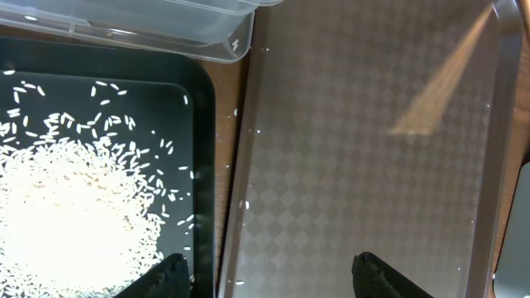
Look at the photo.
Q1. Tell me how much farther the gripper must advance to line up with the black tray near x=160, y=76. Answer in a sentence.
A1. Projected onto the approach axis, the distance from the fingertips to the black tray near x=160, y=76 comes to 146 millimeters.

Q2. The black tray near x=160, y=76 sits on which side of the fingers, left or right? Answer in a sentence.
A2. Aligning the TCP with the black tray near x=160, y=76 requires a shift to the left.

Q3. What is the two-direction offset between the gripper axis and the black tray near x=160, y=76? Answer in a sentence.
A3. The in-plane displacement from the gripper axis to the black tray near x=160, y=76 amounts to 77 millimeters to the left and 36 millimeters up.

